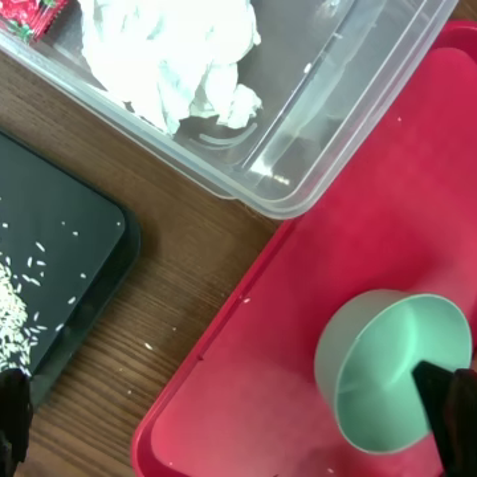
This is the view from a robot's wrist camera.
Prompt: As a diptych made by cutting this image in two, which panel omits the part of the small pale green bowl at 395,329, left or right? Return JSON.
Response: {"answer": "left"}

Prompt: Splitting the image down the middle and listing items per half, on which half's list, left or right, does the small pale green bowl at 395,329 not appear? Return JSON.
Response: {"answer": "left"}

